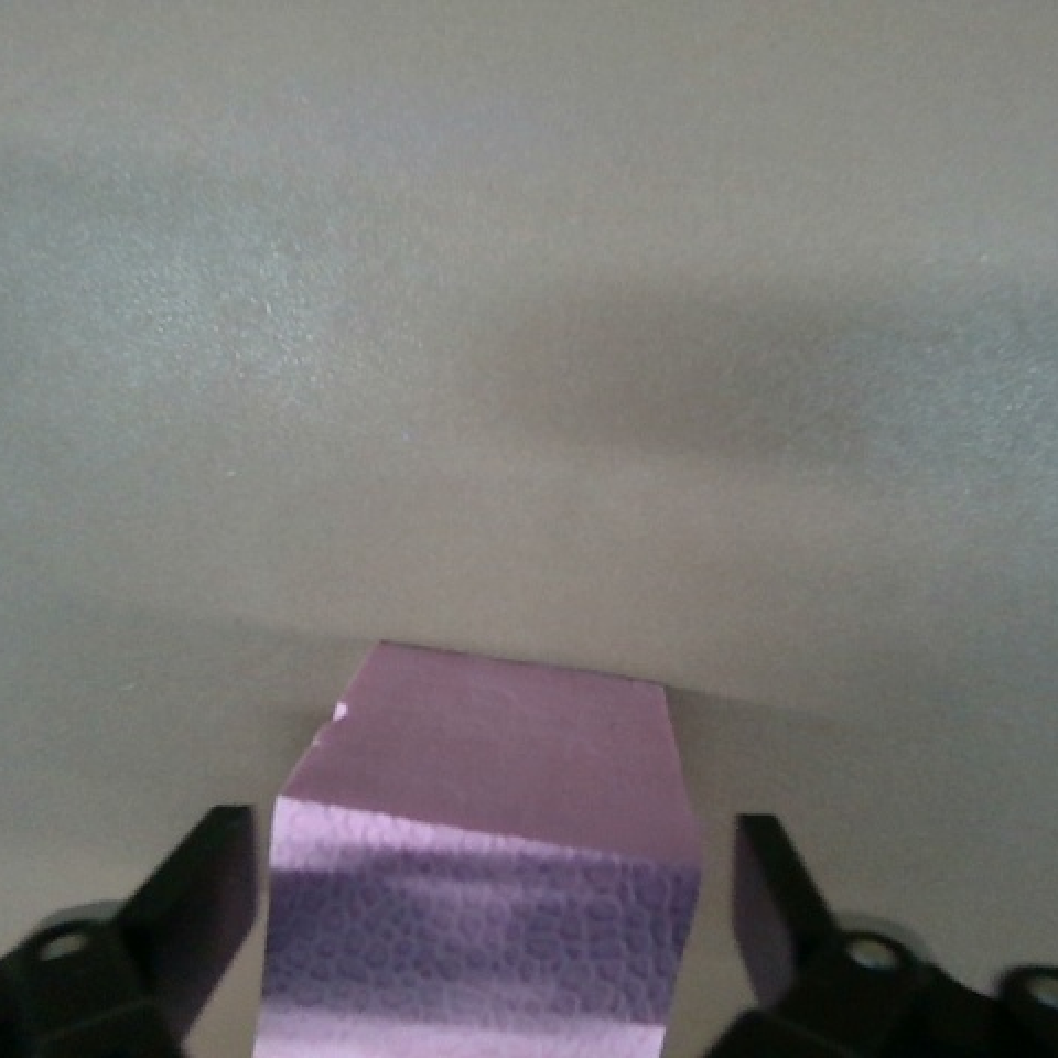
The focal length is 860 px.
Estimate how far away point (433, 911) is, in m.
0.121
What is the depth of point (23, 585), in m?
0.178
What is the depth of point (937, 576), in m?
0.171
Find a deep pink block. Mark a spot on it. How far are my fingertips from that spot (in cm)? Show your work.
Where the fingertips would meet: pixel (495, 861), depth ≈ 16.4 cm
Deep pink block: pixel (486, 858), depth ≈ 11.9 cm
Ahead = object depth - fingertip depth = 11.9 - 16.4 = -4.5 cm
Right of the fingertips ≈ 0.2 cm
Down from the fingertips ≈ -1.8 cm
Distance = √(ahead² + right² + down²) = √((-4.5)² + 0.2² + (-1.8)²) = 4.9 cm
